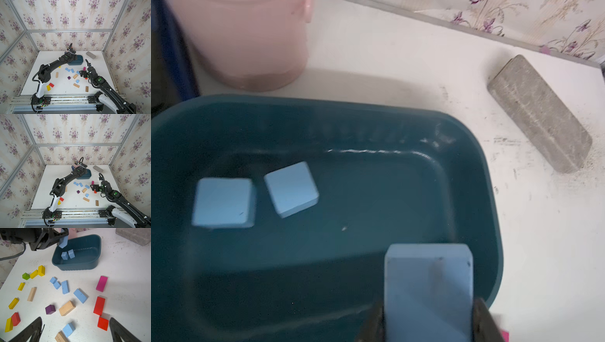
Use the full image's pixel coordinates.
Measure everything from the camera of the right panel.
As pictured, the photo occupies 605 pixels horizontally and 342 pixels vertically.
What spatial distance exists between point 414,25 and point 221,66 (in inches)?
8.60

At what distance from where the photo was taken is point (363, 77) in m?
0.293

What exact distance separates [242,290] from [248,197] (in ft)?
0.218

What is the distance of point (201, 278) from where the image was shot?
0.218 m

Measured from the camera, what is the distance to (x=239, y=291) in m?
0.222

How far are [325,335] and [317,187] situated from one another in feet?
0.360

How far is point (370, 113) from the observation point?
8.54 inches

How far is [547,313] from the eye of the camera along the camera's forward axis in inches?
10.81

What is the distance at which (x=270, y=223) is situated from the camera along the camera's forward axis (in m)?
0.237

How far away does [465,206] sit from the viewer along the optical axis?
0.255 metres

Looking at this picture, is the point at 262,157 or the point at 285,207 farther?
the point at 262,157

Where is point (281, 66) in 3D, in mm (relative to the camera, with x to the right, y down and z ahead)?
(-79, -85, 245)

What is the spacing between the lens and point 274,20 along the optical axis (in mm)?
200

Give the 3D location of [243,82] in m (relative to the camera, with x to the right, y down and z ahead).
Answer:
(-0.112, -0.072, 0.252)

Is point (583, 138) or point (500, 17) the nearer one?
point (583, 138)

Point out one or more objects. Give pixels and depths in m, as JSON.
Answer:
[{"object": "light-blue bar", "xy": [426, 277], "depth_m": 0.080}, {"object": "blue cube", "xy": [222, 203], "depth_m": 0.207}, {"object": "pink pen bucket", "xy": [243, 21], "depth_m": 0.192}, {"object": "grey brick", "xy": [539, 113], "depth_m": 0.304}]

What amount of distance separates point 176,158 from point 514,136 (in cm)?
33.9

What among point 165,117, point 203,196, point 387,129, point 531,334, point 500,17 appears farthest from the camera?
point 500,17
